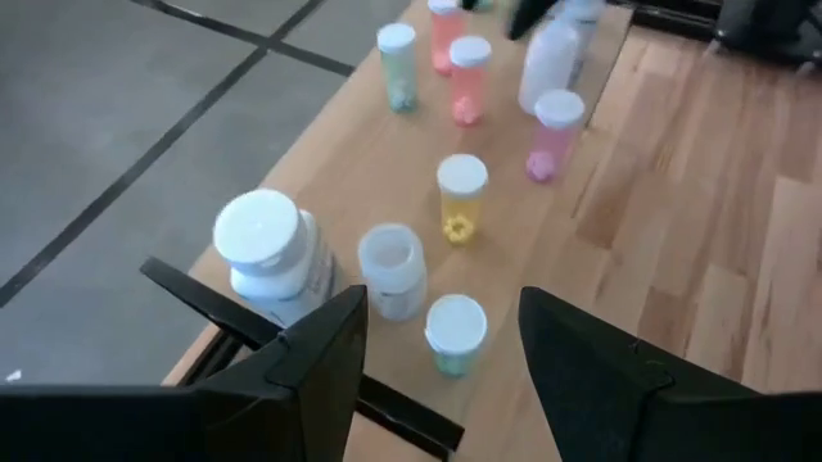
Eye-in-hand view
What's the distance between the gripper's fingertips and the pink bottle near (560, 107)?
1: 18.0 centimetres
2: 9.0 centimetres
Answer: 1: 18.0 centimetres
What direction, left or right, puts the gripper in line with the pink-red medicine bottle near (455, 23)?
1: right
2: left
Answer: 1: right
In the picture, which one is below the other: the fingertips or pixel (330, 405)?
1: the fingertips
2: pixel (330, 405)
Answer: 2: pixel (330, 405)
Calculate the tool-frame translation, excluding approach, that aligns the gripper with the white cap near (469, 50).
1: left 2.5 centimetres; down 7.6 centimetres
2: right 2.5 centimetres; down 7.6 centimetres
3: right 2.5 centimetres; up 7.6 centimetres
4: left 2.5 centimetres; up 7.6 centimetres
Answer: 3: right 2.5 centimetres; up 7.6 centimetres
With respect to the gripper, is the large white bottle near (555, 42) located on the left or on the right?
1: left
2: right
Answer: 2: right
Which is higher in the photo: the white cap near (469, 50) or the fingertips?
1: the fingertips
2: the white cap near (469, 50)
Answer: 2: the white cap near (469, 50)
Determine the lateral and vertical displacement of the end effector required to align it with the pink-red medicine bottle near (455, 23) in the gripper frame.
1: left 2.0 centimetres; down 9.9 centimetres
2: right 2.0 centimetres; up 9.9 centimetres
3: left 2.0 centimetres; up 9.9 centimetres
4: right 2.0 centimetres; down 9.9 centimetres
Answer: 2: right 2.0 centimetres; up 9.9 centimetres
